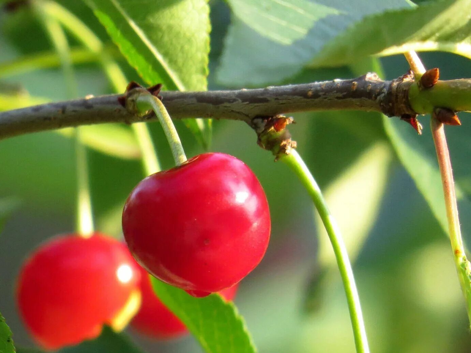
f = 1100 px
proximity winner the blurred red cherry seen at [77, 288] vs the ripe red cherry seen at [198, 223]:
the ripe red cherry
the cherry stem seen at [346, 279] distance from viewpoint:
13.7 centimeters
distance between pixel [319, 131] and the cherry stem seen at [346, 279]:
10.2 centimeters
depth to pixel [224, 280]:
13.0 centimeters
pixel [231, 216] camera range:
12.7 centimeters
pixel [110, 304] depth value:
19.7 centimeters
